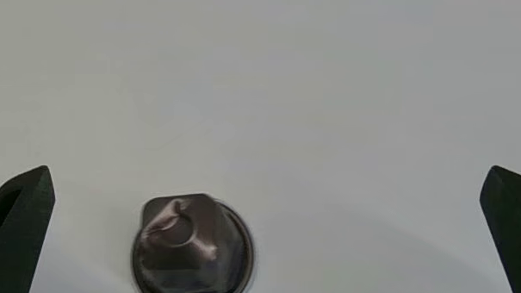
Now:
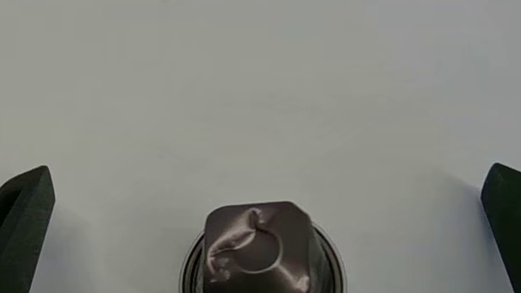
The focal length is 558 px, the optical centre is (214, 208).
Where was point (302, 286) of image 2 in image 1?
[211, 255]
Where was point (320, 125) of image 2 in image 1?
[242, 128]
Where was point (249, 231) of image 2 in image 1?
[173, 216]
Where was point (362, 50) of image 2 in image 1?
[278, 64]
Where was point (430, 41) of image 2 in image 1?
[334, 57]
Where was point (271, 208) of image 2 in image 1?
[190, 198]
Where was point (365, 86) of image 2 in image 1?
[280, 95]
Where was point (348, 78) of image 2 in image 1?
[266, 89]
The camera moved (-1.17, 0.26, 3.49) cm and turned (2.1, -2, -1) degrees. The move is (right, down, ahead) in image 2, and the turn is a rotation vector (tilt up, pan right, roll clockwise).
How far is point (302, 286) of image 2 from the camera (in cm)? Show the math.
Same point in image 1: (211, 255)
Lens distortion: small
Without the rotation = (211, 255) rotated by (-2.1, 2, 1) degrees = (230, 276)
Disparity in x = 230 - 302 = -72 px
Pixels from centre = 230 - 214 = 16 px
Depth = (focal length * move right - pixels from centre * move ahead) / disparity = (558 * (-1.17) - 16 * 3.49) / (-72) = (-652.86 - 55.84) / (-72) = -708.7 / (-72) = 9.8 cm
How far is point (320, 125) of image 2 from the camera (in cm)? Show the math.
Same point in image 1: (242, 128)
Lens distortion: small
Without the rotation = (242, 128) rotated by (-2.1, 2, 1) degrees = (263, 149)
Disparity in x = 263 - 320 = -57 px
Pixels from centre = 263 - 214 = 49 px
Depth = (focal length * move right - pixels from centre * move ahead) / disparity = (558 * (-1.17) - 49 * 3.49) / (-57) = (-652.86 - 171.01) / (-57) = -823.87 / (-57) = 14.5 cm
